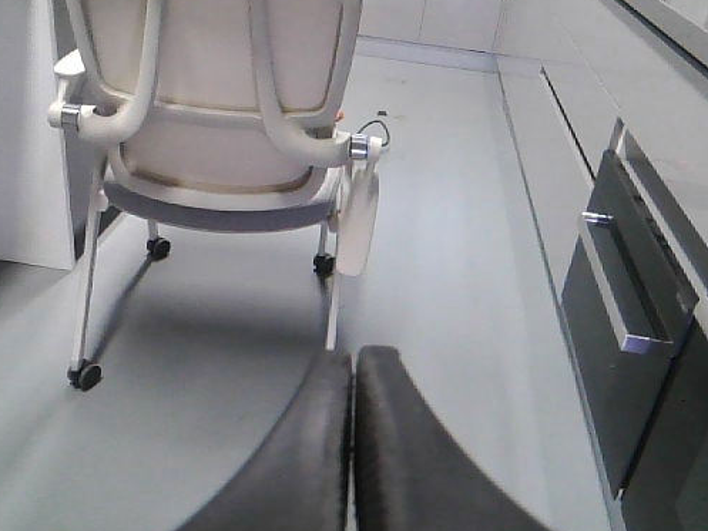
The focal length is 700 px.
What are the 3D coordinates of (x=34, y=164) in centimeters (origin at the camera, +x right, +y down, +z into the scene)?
(-72.6, -23.1, 160.1)

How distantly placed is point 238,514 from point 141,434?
4.407 ft

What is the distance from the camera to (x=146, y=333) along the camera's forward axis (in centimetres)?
157.1

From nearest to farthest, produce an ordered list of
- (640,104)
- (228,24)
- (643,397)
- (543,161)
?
(228,24) < (643,397) < (640,104) < (543,161)

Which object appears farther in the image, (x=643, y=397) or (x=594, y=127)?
(x=594, y=127)

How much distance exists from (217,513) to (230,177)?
1.128 meters

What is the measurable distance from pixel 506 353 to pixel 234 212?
0.758 m

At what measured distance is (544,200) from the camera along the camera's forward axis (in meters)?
2.042

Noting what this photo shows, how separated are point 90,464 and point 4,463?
0.142m

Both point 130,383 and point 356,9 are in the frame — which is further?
point 130,383

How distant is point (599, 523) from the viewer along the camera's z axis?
126.5cm

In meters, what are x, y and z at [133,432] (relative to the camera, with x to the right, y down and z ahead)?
(-0.409, 0.308, 1.333)

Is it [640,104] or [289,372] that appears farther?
[289,372]

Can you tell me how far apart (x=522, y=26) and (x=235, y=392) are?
212.0 cm

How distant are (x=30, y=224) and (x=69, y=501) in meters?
0.759

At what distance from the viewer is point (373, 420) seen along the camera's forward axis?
96 millimetres

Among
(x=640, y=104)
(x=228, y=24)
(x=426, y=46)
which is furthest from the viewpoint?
(x=426, y=46)

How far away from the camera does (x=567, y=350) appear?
5.473ft

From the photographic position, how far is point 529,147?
7.934 ft

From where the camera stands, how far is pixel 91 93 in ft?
3.674

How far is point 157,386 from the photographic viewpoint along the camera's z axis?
4.719 feet

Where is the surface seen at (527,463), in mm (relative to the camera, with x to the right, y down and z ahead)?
(329, 373, 1368)

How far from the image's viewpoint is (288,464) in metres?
0.082
